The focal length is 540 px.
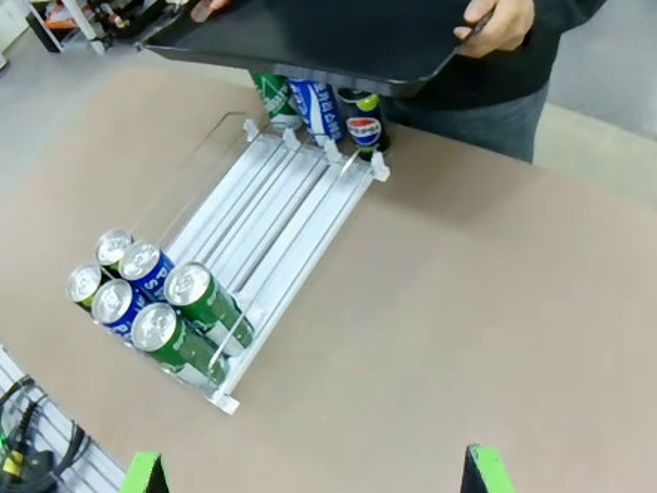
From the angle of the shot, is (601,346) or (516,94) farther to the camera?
(516,94)

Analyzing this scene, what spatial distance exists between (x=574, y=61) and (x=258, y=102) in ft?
5.61

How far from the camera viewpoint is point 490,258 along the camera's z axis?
61.8 cm

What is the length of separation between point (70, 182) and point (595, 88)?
1.91m

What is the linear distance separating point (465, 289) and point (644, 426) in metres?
0.26

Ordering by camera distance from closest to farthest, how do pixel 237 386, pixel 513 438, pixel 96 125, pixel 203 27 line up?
1. pixel 513 438
2. pixel 237 386
3. pixel 203 27
4. pixel 96 125

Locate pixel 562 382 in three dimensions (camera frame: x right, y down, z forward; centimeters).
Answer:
(24.7, 13.9, 51.8)

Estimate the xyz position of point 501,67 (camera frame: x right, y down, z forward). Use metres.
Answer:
(0.244, -0.257, 0.714)

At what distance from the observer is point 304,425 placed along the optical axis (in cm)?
56.3

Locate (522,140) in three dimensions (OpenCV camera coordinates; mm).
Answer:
(328, -183, 866)

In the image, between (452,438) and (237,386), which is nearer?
(452,438)

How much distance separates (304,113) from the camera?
2.456 ft

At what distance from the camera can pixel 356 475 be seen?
0.52 meters

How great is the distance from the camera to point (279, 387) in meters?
0.59

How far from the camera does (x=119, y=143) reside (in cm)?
93.0

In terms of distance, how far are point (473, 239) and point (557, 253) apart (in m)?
0.10

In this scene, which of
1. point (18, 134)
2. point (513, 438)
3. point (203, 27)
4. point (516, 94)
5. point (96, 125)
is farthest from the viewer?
point (18, 134)

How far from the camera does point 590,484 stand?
45.3cm

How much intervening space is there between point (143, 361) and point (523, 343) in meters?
0.47

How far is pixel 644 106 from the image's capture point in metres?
1.82

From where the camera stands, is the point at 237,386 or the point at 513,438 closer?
the point at 513,438

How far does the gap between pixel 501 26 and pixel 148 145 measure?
2.116ft

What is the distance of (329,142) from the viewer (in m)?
0.75
